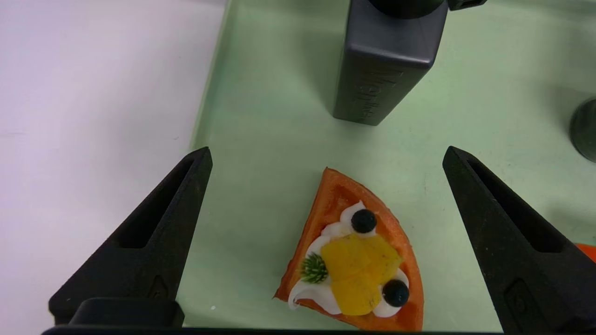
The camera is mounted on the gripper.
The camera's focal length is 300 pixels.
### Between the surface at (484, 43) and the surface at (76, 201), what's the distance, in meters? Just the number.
0.311

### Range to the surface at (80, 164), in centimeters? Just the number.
21.9

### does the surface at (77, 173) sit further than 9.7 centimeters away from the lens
yep

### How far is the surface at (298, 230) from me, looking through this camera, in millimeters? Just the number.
204

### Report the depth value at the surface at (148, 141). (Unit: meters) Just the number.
0.218

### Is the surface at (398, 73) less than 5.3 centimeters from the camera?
nope

